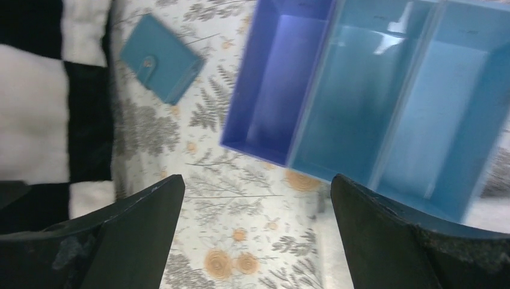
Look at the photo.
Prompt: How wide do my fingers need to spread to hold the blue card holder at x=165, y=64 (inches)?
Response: 3.0 in.

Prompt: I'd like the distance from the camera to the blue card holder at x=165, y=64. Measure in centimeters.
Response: 33.4 cm.

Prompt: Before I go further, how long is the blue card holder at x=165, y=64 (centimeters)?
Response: 10.8 cm.

